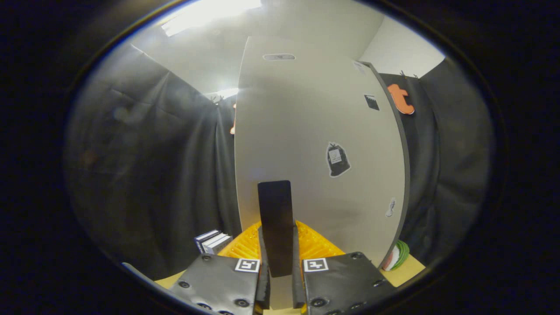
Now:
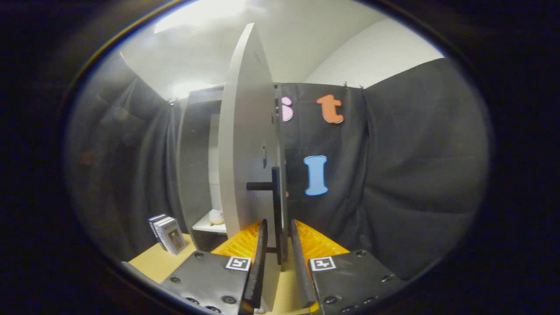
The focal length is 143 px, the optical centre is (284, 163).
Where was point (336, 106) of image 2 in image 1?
[404, 96]
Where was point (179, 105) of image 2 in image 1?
[225, 104]
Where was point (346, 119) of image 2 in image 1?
[416, 109]
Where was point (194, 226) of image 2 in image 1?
hidden
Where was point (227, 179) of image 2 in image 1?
moved
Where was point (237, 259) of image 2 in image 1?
on the gripper
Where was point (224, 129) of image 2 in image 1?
moved
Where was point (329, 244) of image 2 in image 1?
on the gripper
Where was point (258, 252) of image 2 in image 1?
on the gripper
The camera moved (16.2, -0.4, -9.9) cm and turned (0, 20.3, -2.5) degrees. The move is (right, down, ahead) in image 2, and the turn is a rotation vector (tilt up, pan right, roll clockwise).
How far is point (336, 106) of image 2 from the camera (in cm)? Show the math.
Same point in image 1: (404, 96)
Lens distortion: too large to triangulate
Depth by eye ≈ 86.0 cm
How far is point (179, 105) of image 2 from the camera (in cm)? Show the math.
Same point in image 1: (225, 104)
Lens distortion: too large to triangulate
Depth by eye ≈ 87.4 cm
